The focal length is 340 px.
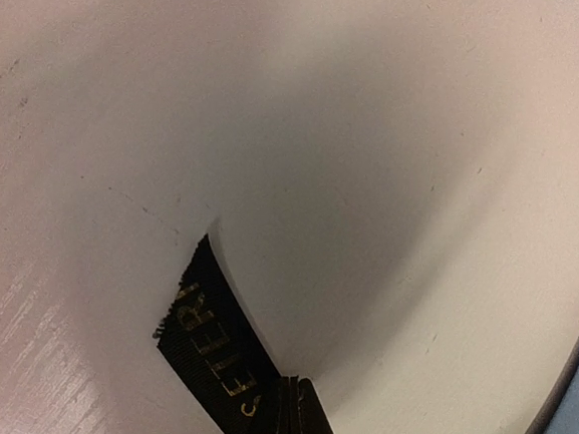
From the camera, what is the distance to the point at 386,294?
10.5 centimetres

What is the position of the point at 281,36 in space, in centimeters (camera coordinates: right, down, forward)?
(-0.2, -4.9, 8.5)

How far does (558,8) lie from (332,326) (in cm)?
22.5

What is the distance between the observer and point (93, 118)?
0.071 m

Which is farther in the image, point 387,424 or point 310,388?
point 387,424

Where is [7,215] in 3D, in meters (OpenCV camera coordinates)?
(-0.071, 0.000, 0.066)

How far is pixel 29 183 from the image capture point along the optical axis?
0.221 feet

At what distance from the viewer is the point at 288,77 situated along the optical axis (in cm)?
8.7

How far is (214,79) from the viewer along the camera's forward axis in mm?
81

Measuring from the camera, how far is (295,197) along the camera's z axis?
0.299 feet

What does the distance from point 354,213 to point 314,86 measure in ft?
0.125

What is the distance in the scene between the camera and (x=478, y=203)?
0.381 feet

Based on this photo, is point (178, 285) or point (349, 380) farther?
point (349, 380)

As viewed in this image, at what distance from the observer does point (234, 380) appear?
8.8 centimetres

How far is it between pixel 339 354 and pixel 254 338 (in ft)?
0.098

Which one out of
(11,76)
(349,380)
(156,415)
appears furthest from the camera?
(349,380)

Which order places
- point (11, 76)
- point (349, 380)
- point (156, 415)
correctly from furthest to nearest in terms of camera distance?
point (349, 380) → point (156, 415) → point (11, 76)

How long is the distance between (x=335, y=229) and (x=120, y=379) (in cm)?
7.4

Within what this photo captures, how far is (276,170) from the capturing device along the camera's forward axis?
3.48 inches

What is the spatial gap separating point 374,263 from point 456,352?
0.062 meters

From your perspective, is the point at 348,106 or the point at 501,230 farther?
the point at 501,230

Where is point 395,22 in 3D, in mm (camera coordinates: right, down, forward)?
(35, -64, 97)

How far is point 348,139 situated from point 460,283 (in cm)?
7.1
